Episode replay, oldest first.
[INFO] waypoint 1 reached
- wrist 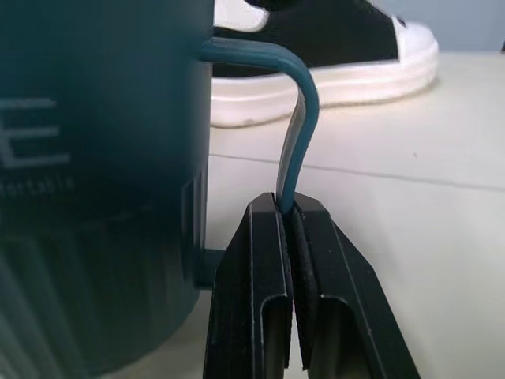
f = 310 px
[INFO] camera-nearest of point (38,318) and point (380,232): point (38,318)
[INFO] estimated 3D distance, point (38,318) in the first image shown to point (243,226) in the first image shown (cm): 4.9
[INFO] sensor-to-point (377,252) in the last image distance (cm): 14.7
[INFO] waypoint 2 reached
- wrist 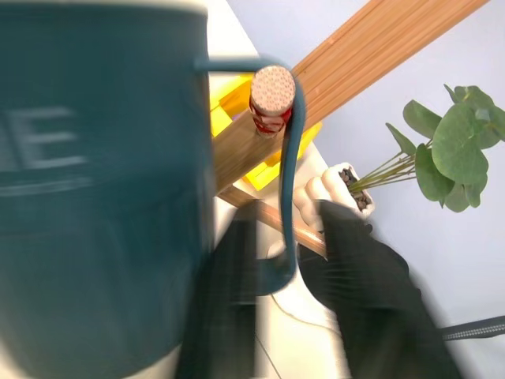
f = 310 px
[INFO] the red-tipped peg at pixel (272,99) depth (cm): 6.7
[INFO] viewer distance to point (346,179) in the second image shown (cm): 45.4
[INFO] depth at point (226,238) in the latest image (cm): 8.2
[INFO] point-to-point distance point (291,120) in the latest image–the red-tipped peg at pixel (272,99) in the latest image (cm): 1.3
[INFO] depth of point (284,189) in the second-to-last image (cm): 7.8
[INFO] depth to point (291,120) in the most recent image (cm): 7.8
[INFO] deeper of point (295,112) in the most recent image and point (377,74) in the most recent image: point (377,74) in the most recent image
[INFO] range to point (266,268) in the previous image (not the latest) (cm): 6.2
